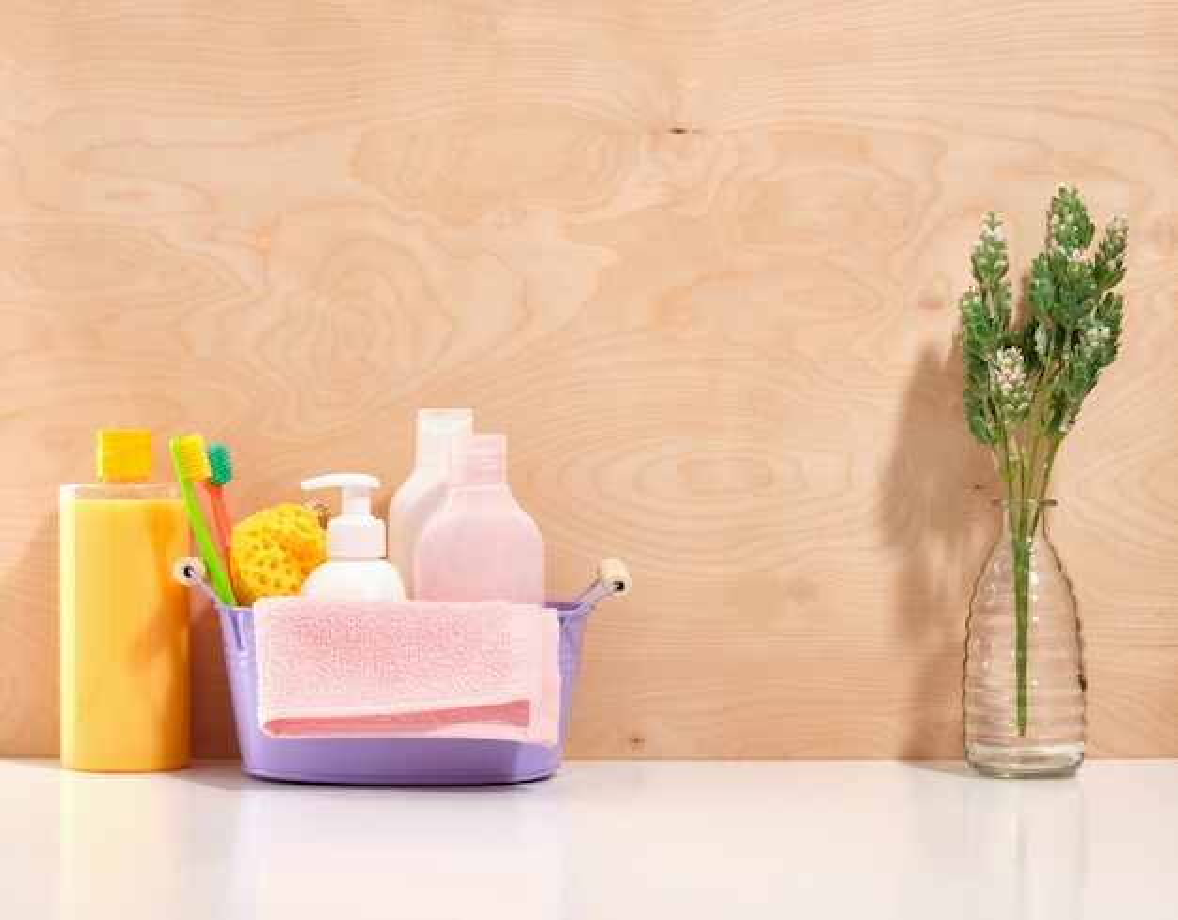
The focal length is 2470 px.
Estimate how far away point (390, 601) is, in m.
1.401
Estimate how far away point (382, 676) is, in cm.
138.5
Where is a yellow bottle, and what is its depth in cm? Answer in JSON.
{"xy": [125, 616], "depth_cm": 145.5}
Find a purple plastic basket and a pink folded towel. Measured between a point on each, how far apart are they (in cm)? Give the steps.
Purple plastic basket: pixel (394, 751), depth ≈ 140.8 cm
Pink folded towel: pixel (409, 670), depth ≈ 138.5 cm
Difference in the image plane ≈ 4.9 cm
Depth difference = 140.8 - 138.5 = 2.3 cm
Total distance = sqrt(difference in the image plane^2 + depth difference^2) = sqrt(4.9^2 + 2.3^2) = 5.4 cm
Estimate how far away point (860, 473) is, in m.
1.536
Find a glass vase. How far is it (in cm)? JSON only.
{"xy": [1024, 655], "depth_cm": 145.8}
